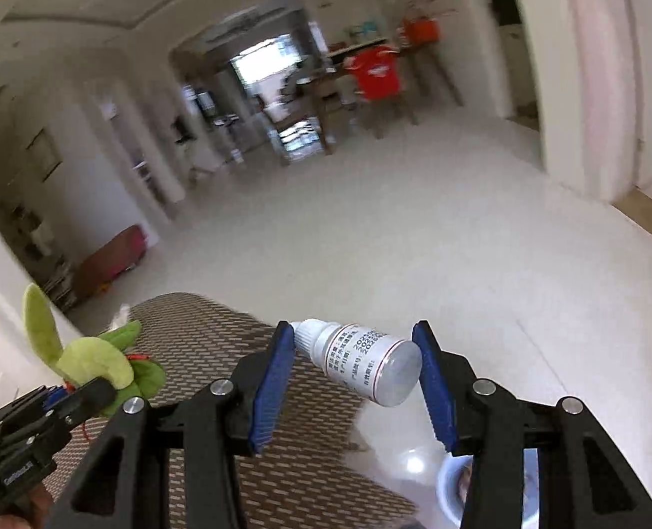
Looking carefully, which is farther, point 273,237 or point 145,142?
point 145,142

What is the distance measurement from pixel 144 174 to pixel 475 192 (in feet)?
13.433

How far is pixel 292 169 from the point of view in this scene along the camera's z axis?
2955 millimetres

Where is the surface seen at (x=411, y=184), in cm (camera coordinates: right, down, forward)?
(53.8, -51.0, 187.3)

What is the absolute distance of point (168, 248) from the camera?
9.405 feet

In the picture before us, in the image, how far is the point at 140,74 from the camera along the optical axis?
11.082 feet

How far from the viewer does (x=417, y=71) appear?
3118mm

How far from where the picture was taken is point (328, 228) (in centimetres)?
189.0

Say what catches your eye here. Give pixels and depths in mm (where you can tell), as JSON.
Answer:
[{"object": "small white bottle", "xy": [369, 359], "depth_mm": 106}, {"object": "pale blue bin", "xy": [452, 489]}]

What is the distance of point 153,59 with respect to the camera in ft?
10.866

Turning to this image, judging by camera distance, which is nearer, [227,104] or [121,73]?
[121,73]

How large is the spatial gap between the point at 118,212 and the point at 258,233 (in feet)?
6.644

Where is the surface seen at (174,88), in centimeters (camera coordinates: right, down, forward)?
(-230.7, -256.6, 363.9)

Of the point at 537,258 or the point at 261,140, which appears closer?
the point at 537,258

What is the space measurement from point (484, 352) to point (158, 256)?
2.996 meters

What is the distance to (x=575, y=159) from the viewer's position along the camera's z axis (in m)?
1.111

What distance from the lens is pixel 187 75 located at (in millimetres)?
4058

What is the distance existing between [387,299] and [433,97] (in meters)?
3.005
